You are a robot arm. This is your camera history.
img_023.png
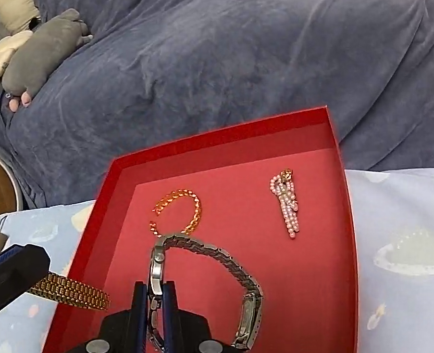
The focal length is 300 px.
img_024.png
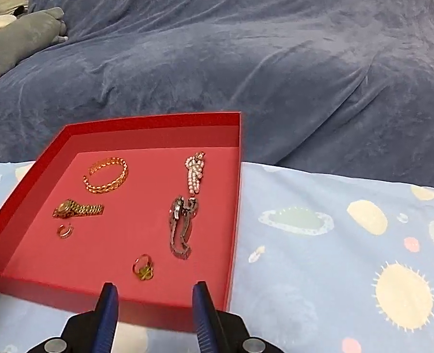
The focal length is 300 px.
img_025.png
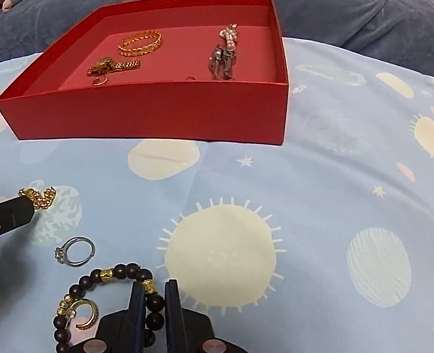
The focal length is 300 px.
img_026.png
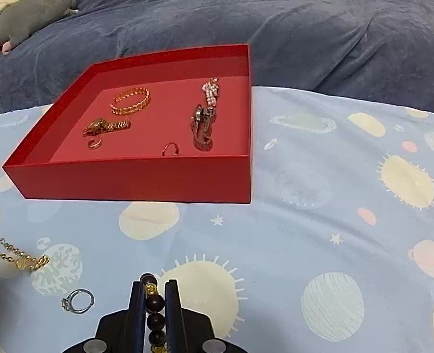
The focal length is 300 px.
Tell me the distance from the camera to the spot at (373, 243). 20.1 centimeters
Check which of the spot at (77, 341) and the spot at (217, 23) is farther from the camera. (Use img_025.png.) the spot at (217, 23)
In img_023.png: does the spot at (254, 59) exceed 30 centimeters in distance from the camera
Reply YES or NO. YES
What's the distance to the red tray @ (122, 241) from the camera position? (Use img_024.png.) 26.9 centimeters
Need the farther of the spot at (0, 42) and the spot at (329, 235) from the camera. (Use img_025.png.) the spot at (0, 42)
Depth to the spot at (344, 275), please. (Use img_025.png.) 14.4 centimeters
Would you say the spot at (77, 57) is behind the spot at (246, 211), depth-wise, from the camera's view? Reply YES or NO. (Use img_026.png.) YES
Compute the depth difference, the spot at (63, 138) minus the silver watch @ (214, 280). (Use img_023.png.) 63.9 centimeters
